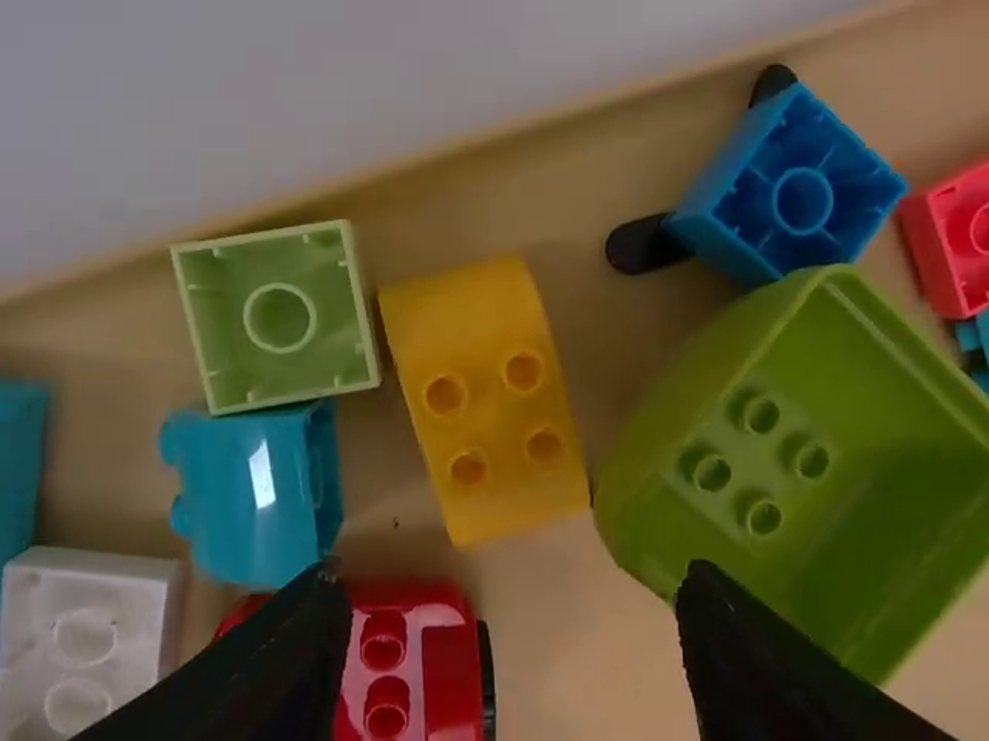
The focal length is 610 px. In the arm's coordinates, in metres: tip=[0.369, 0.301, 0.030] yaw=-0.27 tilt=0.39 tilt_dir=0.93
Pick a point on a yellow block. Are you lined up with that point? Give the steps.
Yellow block: at (492, 400)
Going straight down, the gripper lands at: (487, 525)
Gap right in the picture ≈ 0.001 m
Gap up in the picture ≈ 0.026 m
Picture right, in the arm's axes = (cos(yaw), sin(yaw)) = (cos(-0.27), sin(-0.27)) = (0.964, -0.267)
Picture up, in the arm's axes = (-sin(yaw), cos(yaw)) = (0.267, 0.964)
Move = gap right × picture right + gap up × picture up = 0.001 × (0.964, -0.267) + 0.026 × (0.267, 0.964) = (0.008, 0.025) m
New position = tip + move = (0.369, 0.301) + (0.008, 0.025) = (0.377, 0.326) m
Distance to move = √(0.008² + 0.025²) = 0.026 m
Lined up (within 0.02 m)? 0.026 ≥ 0.02, so no
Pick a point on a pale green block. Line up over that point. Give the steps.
Pale green block: at (278, 315)
Going straight down, the gripper lands at: (487, 525)
Gap right in the picture ≈ -0.041 m
Gap up in the picture ≈ 0.044 m
Picture right, in the arm's axes = (cos(yaw), sin(yaw)) = (cos(-0.27), sin(-0.27)) = (0.964, -0.267)
Picture up, in the arm's axes = (-sin(yaw), cos(yaw)) = (0.267, 0.964)
Move = gap right × picture right + gap up × picture up = -0.041 × (0.964, -0.267) + 0.044 × (0.267, 0.964) = (-0.028, 0.053) m
New position = tip + move = (0.369, 0.301) + (-0.028, 0.053) = (0.341, 0.354) m
Distance to move = √((-0.028)² + 0.053²) = 0.060 m
Lined up before the move (within 0.02 m)? 0.060 ≥ 0.02, so no
